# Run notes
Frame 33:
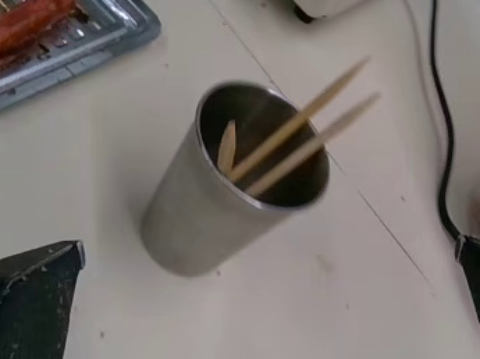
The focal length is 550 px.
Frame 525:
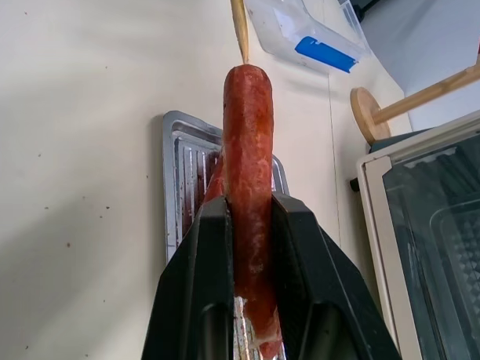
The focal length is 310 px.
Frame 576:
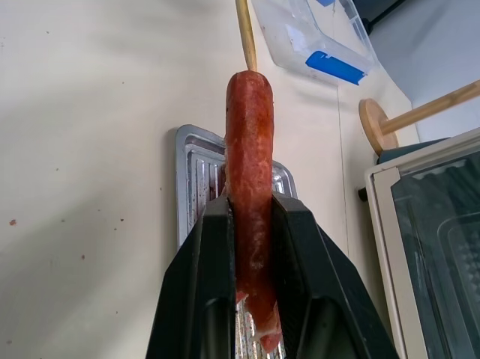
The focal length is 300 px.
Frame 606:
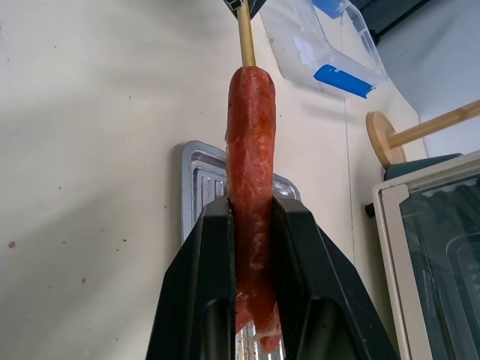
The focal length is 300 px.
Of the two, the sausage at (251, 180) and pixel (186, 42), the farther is pixel (186, 42).
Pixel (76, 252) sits 13.8 centimetres from the camera.
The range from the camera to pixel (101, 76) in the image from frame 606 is 17.9 centimetres.
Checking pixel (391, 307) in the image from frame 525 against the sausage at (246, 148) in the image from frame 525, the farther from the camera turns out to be pixel (391, 307) in the image from frame 525.
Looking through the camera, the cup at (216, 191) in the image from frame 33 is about 22.8 centimetres away.
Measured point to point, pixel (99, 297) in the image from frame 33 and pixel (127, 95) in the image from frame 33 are 13.4 centimetres apart.
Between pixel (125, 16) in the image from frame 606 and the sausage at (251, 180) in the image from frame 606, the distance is 19.0 centimetres.
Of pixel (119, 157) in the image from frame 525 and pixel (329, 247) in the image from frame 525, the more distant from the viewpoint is pixel (119, 157) in the image from frame 525.
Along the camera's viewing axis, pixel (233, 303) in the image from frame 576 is 6.1 centimetres out.
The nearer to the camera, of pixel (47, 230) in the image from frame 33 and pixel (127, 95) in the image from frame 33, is pixel (47, 230) in the image from frame 33.
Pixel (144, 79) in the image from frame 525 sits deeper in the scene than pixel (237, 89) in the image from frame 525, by 11.4 centimetres.
